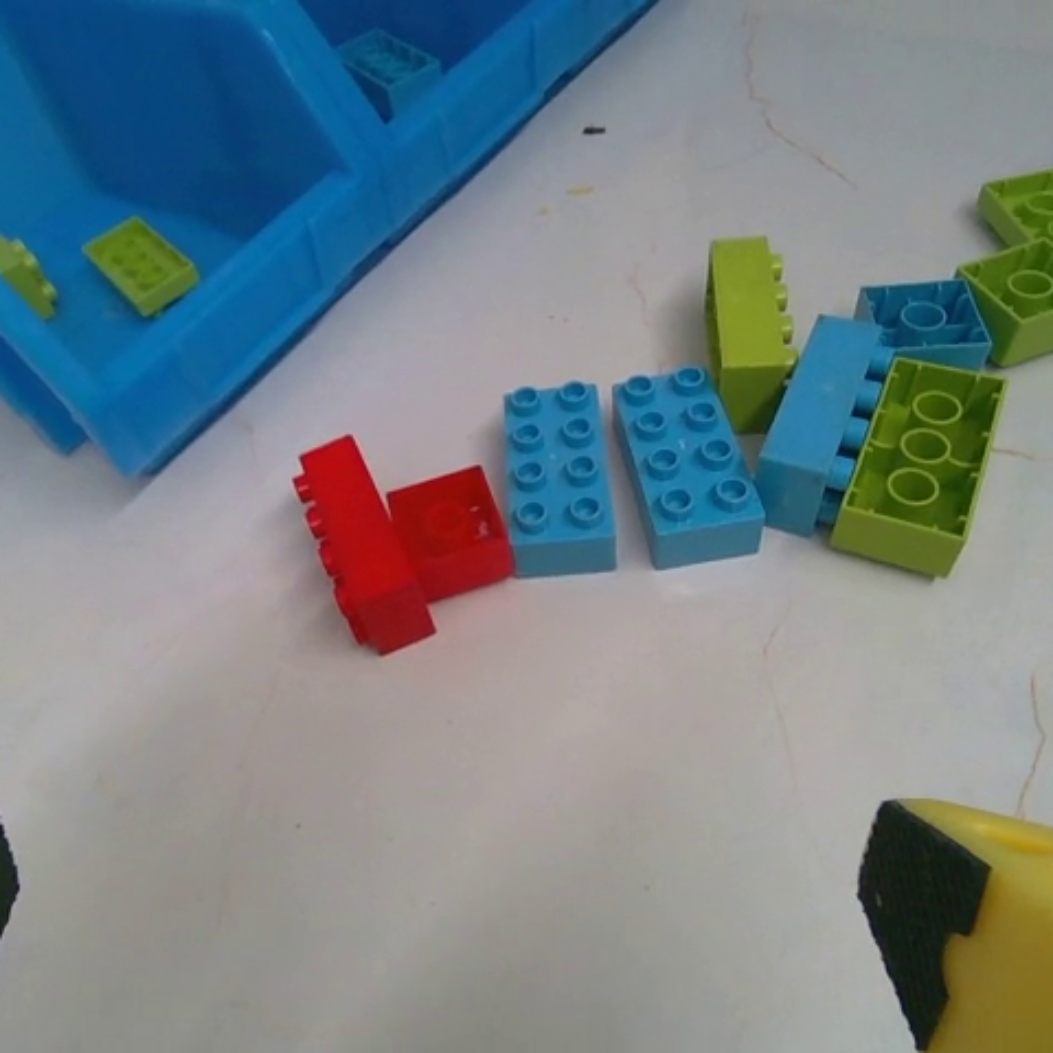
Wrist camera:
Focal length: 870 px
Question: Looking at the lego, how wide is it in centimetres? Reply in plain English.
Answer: Probably around 3.0 cm.

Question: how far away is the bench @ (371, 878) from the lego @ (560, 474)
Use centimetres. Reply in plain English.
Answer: I'd say 13.0 cm.

